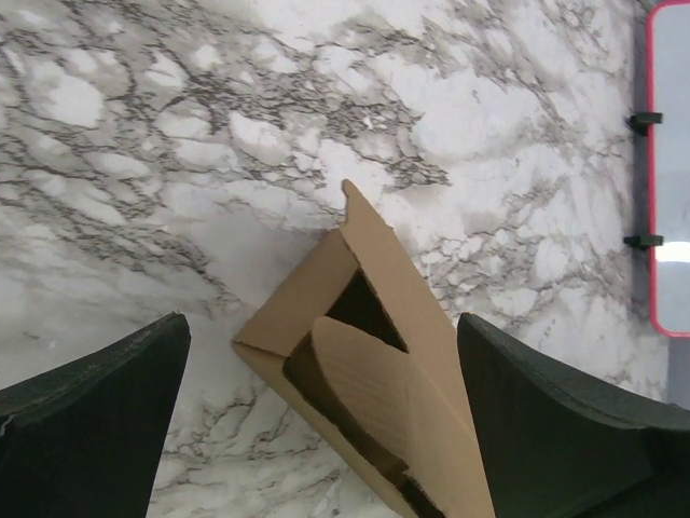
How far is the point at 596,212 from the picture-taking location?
53.6 centimetres

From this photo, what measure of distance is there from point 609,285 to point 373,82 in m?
0.42

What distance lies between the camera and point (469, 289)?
37.9 cm

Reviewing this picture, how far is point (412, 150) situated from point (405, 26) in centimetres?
8.7

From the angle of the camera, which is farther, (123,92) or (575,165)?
(575,165)

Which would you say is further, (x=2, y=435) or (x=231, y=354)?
(x=231, y=354)

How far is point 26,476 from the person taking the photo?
2.81 inches

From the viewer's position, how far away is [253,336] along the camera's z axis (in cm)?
23.7

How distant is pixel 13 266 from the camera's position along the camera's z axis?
18.5 centimetres

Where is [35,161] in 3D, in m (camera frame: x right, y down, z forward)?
(-0.127, -0.040, 0.190)

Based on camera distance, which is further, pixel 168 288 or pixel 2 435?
pixel 168 288

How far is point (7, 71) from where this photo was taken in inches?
7.23

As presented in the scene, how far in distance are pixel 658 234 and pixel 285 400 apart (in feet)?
1.75

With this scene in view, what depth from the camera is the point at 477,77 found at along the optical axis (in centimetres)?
38.6

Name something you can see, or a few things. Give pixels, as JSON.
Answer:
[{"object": "box", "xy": [401, 325]}]

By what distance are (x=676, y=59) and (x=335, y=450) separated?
631 millimetres

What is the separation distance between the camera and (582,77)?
1.685 feet

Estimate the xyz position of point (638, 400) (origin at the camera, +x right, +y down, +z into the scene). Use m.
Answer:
(0.051, 0.025, 0.081)
